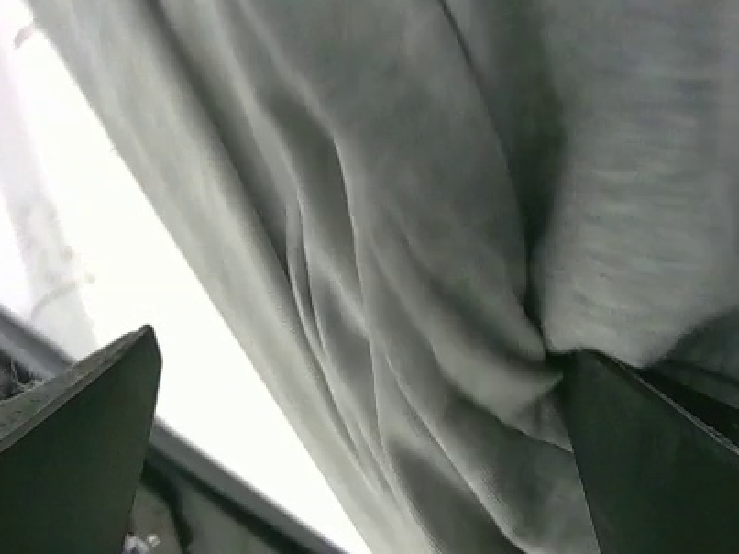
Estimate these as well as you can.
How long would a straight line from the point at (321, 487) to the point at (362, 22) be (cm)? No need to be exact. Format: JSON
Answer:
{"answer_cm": 18}
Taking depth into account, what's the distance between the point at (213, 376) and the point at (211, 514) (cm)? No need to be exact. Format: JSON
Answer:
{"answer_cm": 11}
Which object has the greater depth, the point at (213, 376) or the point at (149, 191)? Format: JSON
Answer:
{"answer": "point at (213, 376)"}
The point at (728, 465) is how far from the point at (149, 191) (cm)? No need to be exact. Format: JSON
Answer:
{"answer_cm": 18}
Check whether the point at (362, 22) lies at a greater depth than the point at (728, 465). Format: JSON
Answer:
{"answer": true}
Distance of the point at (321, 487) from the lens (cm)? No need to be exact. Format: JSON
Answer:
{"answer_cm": 27}
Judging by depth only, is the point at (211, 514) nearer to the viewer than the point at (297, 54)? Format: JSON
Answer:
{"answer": false}
